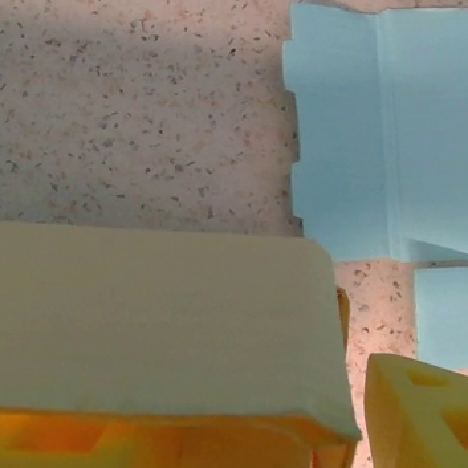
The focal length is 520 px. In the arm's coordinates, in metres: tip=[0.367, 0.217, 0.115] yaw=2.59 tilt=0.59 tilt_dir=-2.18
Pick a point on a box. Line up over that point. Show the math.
Box: pixel (80, 316)
Spot straight below the gripper: (273, 379)
Offset right in the picture: about -0.032 m
Offset up in the picture: about 0.013 m
Picture right, in the arm's axes = (cos(yaw), sin(yaw)) = (cos(2.59), sin(2.59)) = (-0.852, 0.524)
Picture up, in the arm's axes = (-sin(yaw), cos(yaw)) = (-0.524, -0.852)
Move = offset right * picture right + offset up * picture up = -0.032 * (-0.852, 0.524) + 0.013 * (-0.524, -0.852) = (0.020, -0.028) m
New position = tip + move = (0.367, 0.217) + (0.020, -0.028) = (0.387, 0.189) m
Distance to move = sqrt(0.020^2 + (-0.028)^2) = 0.034 m
Lined up before moving (within 0.02 m)? 0.034 >= 0.02, so no
